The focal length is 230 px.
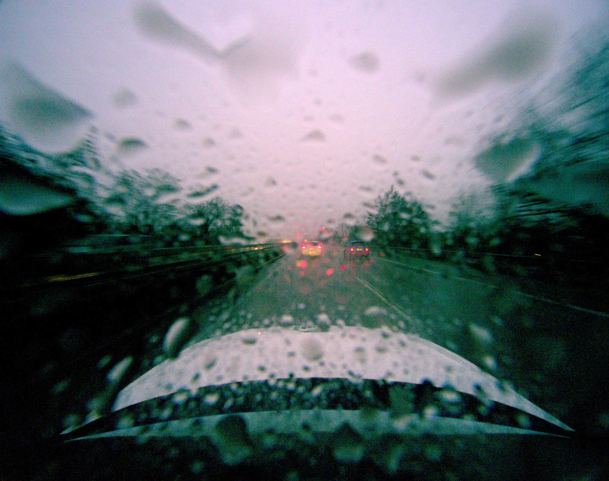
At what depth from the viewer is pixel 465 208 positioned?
2276cm

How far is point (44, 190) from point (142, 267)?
1974cm

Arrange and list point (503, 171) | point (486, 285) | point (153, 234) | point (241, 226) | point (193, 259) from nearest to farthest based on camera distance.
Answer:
1. point (486, 285)
2. point (193, 259)
3. point (241, 226)
4. point (503, 171)
5. point (153, 234)

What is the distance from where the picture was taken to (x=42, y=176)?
693 inches

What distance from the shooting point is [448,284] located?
24.9 feet

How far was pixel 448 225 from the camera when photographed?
80.2ft

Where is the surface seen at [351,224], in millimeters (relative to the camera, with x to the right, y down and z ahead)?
(3313, -1151, 17605)

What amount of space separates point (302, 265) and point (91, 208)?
2000 centimetres

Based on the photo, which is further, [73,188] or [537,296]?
[73,188]

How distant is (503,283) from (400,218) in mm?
26257

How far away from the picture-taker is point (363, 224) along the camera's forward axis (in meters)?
17.4

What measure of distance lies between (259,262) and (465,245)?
21.5 meters

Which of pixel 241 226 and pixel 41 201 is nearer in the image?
pixel 241 226

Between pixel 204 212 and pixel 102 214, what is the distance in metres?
19.0

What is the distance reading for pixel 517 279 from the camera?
8555 millimetres

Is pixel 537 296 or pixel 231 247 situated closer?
pixel 537 296

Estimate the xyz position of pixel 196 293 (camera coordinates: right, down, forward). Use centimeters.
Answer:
(-303, 146, 617)

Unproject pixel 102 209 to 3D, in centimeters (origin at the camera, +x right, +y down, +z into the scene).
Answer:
(-1947, -278, 2148)

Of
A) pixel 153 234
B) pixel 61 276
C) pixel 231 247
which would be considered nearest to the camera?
pixel 61 276

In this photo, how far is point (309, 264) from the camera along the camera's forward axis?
18.2 m

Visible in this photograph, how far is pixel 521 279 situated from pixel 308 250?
12.6 metres

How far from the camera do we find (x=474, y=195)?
23880 millimetres

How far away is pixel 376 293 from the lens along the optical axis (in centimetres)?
641
